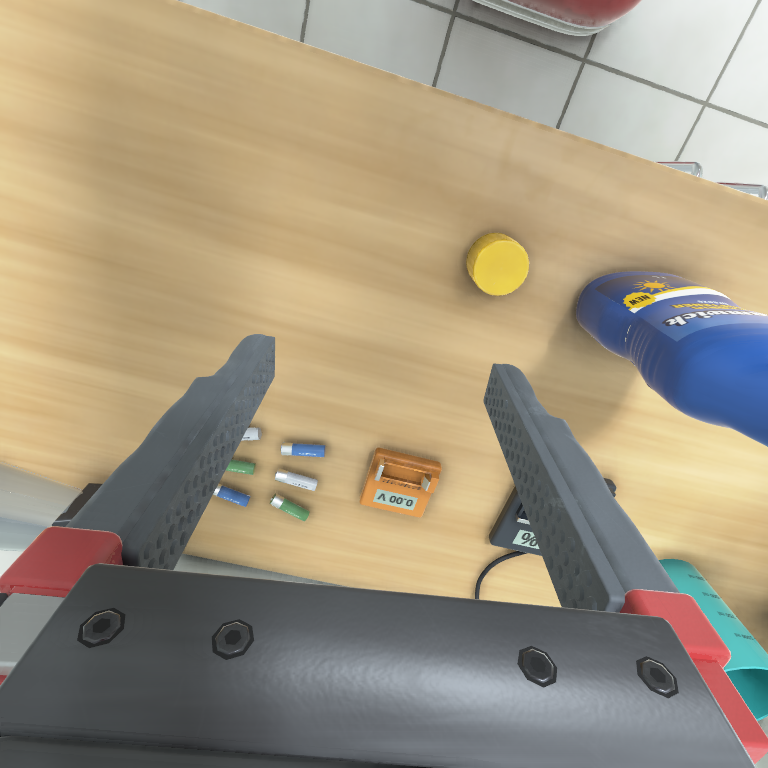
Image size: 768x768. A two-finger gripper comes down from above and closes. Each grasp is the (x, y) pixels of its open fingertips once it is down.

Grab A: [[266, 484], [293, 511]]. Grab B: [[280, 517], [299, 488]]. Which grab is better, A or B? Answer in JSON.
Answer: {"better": "B", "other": "finger_hits_object"}

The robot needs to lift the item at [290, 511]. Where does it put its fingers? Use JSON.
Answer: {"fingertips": [[282, 515], [299, 492]]}

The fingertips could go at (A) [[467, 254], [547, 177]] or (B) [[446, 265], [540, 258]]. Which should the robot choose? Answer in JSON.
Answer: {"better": "B", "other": "finger_hits_object"}

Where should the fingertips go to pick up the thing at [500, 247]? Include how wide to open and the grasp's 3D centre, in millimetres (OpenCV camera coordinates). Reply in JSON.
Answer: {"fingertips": [[466, 288], [523, 230]], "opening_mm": 70, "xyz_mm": [101, -113, 406]}

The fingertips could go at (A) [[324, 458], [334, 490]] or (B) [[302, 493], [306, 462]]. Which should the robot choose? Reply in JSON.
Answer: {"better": "B", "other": "misses"}

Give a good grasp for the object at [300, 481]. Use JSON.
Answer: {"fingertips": [[294, 489], [298, 462]]}

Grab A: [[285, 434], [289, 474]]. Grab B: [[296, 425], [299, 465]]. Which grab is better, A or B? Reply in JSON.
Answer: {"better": "B", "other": "blocked"}

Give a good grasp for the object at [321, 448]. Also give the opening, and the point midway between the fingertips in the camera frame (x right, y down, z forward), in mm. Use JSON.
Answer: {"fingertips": [[303, 434], [304, 458]], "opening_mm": 34, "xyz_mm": [-92, 72, 510]}

